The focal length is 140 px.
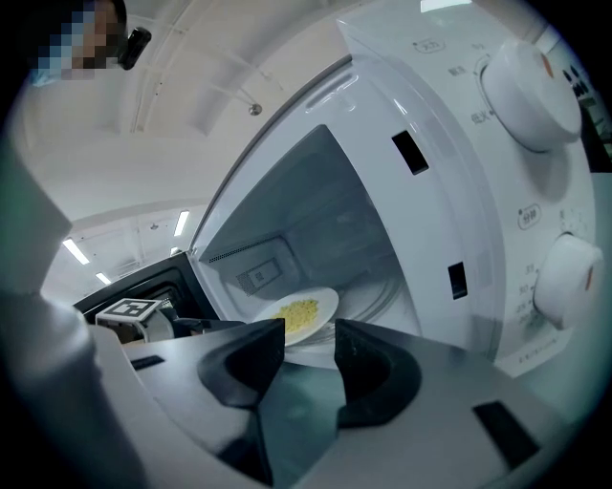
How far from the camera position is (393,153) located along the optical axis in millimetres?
62

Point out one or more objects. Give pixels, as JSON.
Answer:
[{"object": "yellow food", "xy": [298, 311]}]

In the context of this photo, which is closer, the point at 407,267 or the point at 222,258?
the point at 407,267

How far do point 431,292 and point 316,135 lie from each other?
125 millimetres

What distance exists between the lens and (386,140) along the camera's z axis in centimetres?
6.1

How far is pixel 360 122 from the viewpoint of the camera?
0.206 ft

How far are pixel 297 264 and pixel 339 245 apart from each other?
148 mm

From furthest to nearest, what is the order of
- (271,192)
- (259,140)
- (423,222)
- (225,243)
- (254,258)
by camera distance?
(254,258) → (225,243) → (271,192) → (259,140) → (423,222)

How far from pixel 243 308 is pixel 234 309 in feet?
0.067

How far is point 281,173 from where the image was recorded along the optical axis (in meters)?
0.112

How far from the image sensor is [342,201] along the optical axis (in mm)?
343

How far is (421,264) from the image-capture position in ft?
0.238

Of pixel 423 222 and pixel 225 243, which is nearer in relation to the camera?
pixel 423 222

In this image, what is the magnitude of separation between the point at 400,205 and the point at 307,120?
7.7 cm

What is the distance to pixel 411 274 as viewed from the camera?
0.255 ft

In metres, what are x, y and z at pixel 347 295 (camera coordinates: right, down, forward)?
(0.071, 0.089, 0.241)

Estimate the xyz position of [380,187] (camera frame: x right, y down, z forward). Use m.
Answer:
(0.040, -0.032, 0.072)

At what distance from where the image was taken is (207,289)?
231 millimetres
